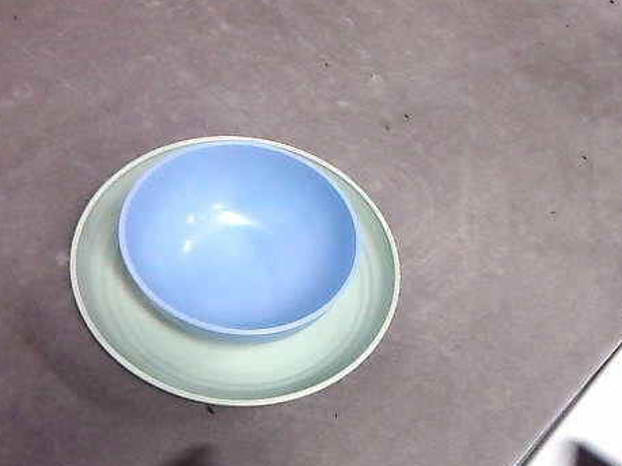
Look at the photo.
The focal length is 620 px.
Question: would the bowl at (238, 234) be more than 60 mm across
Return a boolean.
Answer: true

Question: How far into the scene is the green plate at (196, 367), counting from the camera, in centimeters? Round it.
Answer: 36

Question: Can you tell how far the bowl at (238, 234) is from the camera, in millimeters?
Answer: 412

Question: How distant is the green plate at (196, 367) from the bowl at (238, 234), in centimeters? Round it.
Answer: 10

